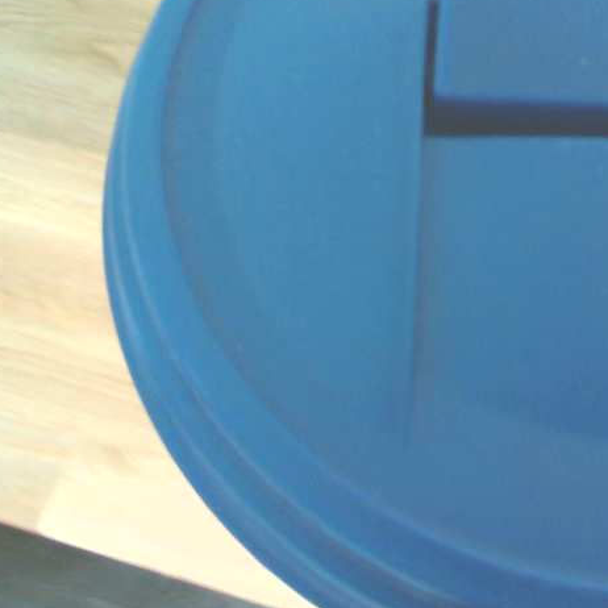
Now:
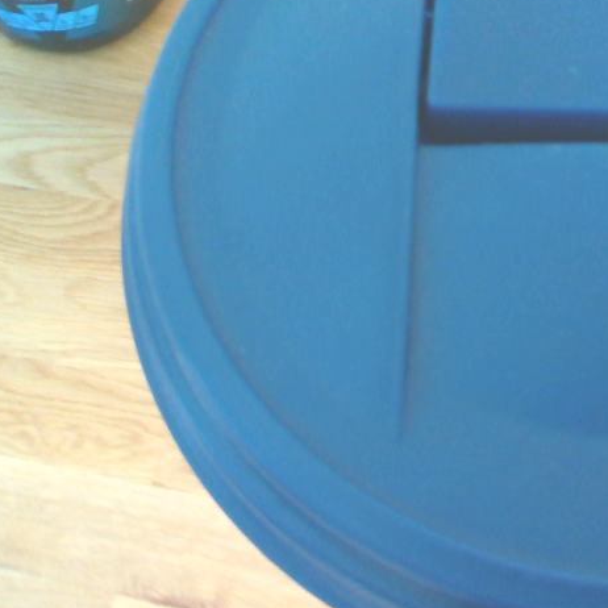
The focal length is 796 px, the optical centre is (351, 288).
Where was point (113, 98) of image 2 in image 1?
out of view
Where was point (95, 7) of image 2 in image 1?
out of view
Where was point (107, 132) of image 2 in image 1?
out of view
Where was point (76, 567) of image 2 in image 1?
out of view
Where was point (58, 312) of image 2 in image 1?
out of view
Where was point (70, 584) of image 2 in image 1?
out of view
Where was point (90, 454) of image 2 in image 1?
out of view
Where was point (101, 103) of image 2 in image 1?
out of view
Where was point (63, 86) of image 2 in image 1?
out of view
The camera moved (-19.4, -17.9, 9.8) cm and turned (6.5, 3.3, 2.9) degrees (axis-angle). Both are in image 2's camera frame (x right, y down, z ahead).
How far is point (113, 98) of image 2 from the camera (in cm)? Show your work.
Match in image 1: out of view, so can't triangulate
Depth: about 49.8 cm
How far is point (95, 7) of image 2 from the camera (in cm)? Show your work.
Match in image 1: out of view, so can't triangulate
Depth: about 49.0 cm
